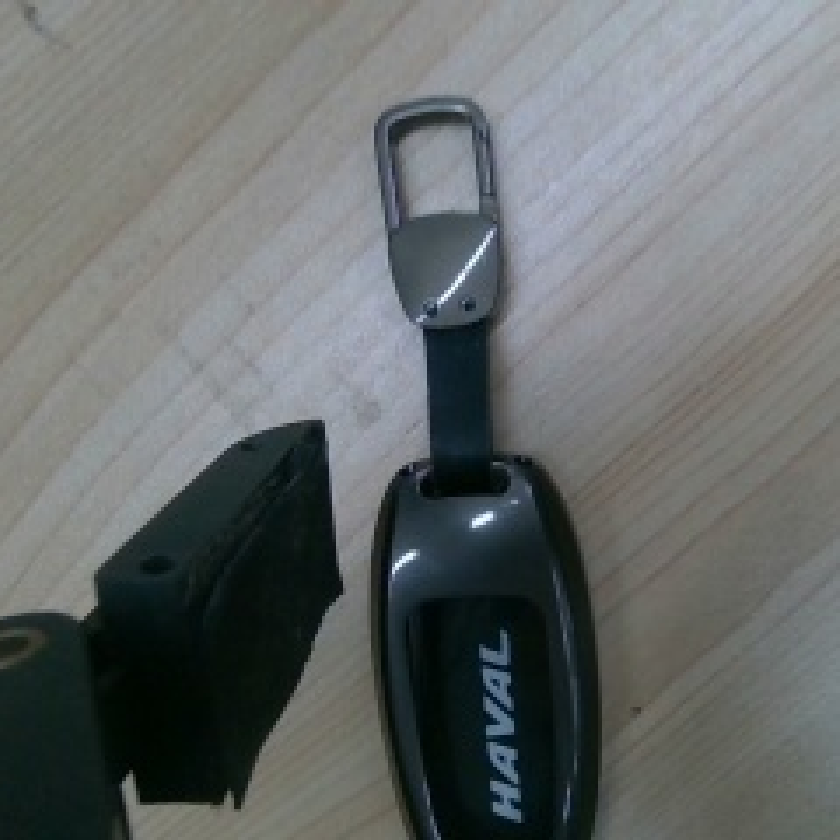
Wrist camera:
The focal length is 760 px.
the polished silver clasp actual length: 4 cm
